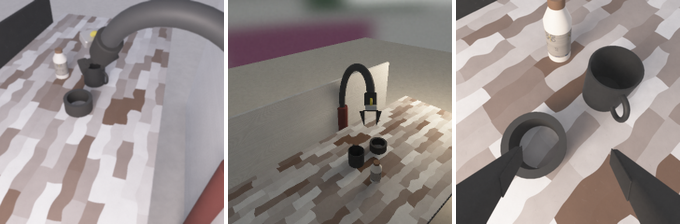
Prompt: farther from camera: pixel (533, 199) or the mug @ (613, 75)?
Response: mug @ (613, 75)

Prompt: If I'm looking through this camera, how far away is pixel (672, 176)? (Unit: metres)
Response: 0.228

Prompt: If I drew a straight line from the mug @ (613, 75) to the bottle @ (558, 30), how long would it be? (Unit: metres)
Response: 0.141

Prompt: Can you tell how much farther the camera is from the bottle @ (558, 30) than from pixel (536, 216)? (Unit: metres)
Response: 0.031

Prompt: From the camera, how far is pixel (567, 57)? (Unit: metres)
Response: 0.307

